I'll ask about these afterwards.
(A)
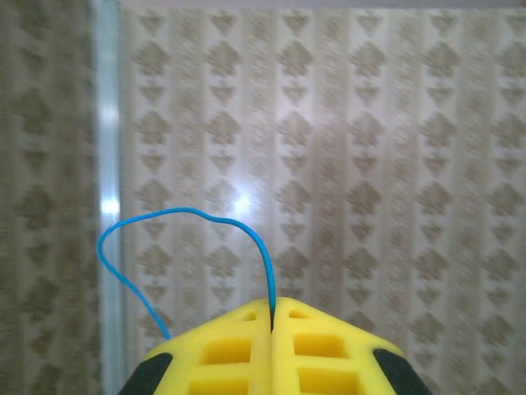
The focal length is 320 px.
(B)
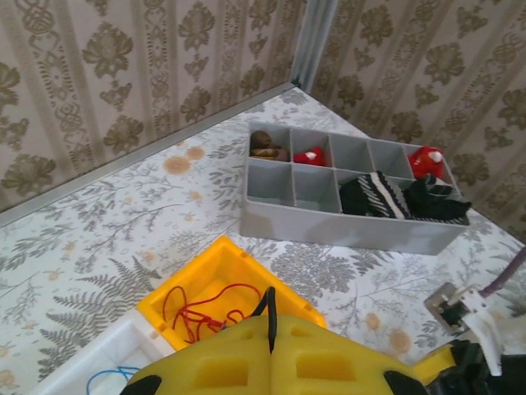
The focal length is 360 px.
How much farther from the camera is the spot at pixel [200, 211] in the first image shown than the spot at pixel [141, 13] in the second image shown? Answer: 18.8 centimetres
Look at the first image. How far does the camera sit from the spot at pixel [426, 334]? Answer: 66.1 centimetres
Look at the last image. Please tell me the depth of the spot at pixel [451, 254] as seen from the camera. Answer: 53.7 centimetres
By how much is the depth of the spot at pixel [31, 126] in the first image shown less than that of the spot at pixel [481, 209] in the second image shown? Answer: 22.5 centimetres
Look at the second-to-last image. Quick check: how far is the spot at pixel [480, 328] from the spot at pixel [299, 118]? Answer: 57.1 centimetres
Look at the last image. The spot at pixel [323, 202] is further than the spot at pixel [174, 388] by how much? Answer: 44.2 centimetres
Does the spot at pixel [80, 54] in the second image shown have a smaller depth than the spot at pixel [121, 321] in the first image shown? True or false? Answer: true
